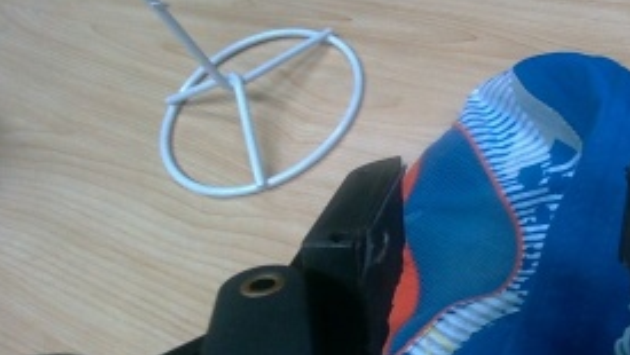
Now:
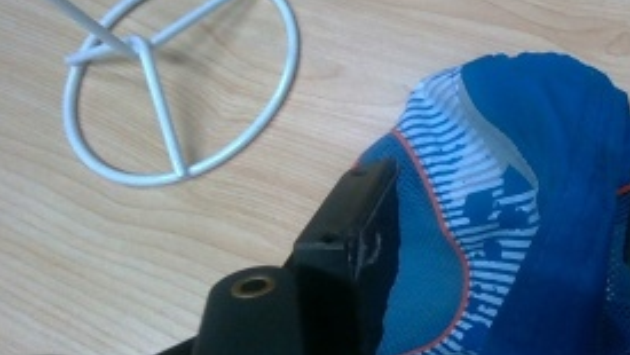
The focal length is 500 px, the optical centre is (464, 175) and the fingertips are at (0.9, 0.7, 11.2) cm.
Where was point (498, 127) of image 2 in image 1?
[548, 105]
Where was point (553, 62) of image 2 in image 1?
[591, 59]
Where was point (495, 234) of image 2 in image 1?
[544, 200]
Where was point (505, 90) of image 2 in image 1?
[554, 77]
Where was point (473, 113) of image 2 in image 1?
[525, 97]
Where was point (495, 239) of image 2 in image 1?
[545, 204]
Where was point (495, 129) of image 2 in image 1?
[546, 107]
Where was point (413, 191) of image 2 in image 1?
[473, 170]
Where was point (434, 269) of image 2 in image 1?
[490, 235]
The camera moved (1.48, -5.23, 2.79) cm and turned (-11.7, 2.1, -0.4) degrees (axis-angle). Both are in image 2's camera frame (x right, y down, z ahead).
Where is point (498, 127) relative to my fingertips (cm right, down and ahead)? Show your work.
Match in image 1: (548, 105)
Lens distortion: small
With the camera's turn undone = (548, 105) rotated by (11.7, -2.1, 0.4) degrees = (534, -2)
Parallax in y = -2 - 127 = -129 px
Pixels from centre = -2 - 175 = -177 px
Depth = (focal length * move down - pixels from centre * move ahead) / parallax = (500 * (-5.23) - (-177) * 2.79) / (-129) = (-2615 - (-493.83)) / (-129) = -2121.17 / (-129) = 16.4 cm
Right of the camera = (x - centre x) * depth / focal length = (498 - 464) * 16.4 / 500 = 1.1 cm
Down from the camera = (y - centre y) * depth / focal length = (127 - 175) * 16.4 / 500 = -1.6 cm
Offset = (right, down, depth) - fingertips = (1.1, -1.6, 16.4) - (0.9, 0.7, 11.2) = (0.2, -2.3, 5.2) cm
Between the fingers? no
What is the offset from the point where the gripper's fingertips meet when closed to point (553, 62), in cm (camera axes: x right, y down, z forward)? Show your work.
Match in image 1: (591, 59)
Lens distortion: small
With the camera's turn undone = (591, 59) rotated by (11.7, -2.1, 0.4) degrees = (581, -53)
Parallax in y = -53 - 62 = -115 px
Pixels from centre = -53 - 175 = -228 px
Depth = (focal length * move down - pixels from centre * move ahead) / parallax = (500 * (-5.23) - (-228) * 2.79) / (-115) = (-2615 - (-636.12)) / (-115) = -1978.88 / (-115) = 17.2 cm
Right of the camera = (x - centre x) * depth / focal length = (553 - 464) * 17.2 / 500 = 3.1 cm
Down from the camera = (y - centre y) * depth / focal length = (62 - 175) * 17.2 / 500 = -3.9 cm
Offset = (right, down, depth) - fingertips = (3.1, -3.9, 17.2) - (0.9, 0.7, 11.2) = (2.2, -4.6, 6.0) cm
Between the fingers? no
